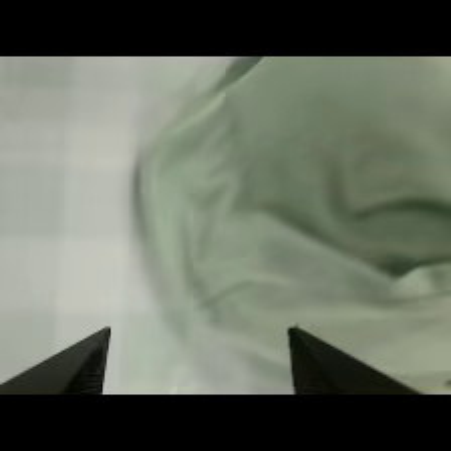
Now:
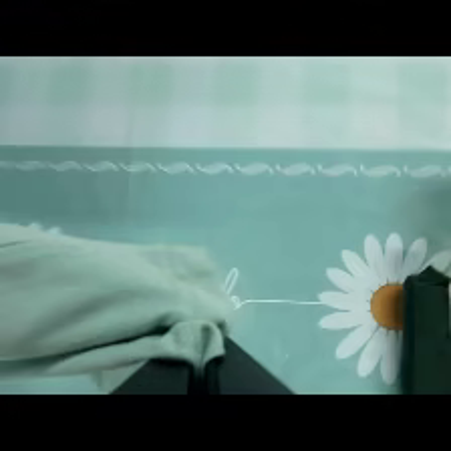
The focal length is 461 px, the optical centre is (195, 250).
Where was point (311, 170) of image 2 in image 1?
out of view
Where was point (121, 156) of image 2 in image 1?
out of view
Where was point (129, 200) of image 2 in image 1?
out of view
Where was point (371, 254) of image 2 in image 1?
out of view
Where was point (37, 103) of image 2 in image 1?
out of view
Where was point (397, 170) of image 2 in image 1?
out of view
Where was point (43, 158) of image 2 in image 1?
out of view
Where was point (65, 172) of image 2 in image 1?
out of view
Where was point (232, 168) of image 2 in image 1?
out of view
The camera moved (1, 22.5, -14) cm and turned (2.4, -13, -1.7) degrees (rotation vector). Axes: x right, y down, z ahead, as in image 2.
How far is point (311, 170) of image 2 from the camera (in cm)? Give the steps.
In image 1: out of view, so can't triangulate
Depth by eye ≈ 41.4 cm
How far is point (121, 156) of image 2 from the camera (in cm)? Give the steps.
In image 1: out of view, so can't triangulate
Depth by eye ≈ 43.8 cm
